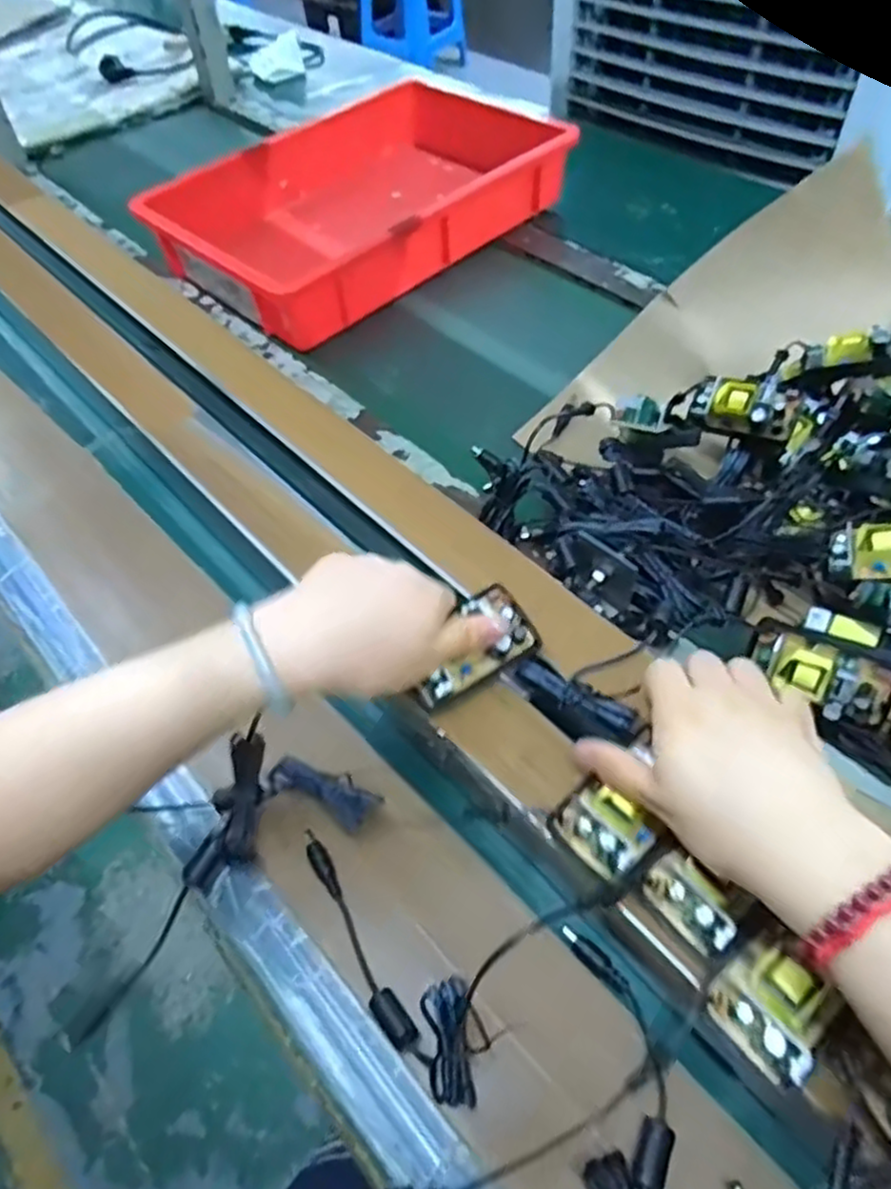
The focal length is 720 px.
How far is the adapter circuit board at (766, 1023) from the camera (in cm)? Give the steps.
Edge pixels: (724, 969), (813, 1068)
Real span ≈ 5.6 cm
Span in the image = √((813 - 724)² + (1068 - 969)²) = 133 px
Distance from the camera = focal length × real span / span in the image = 720 × 5.6 / 133 = 30.3 cm
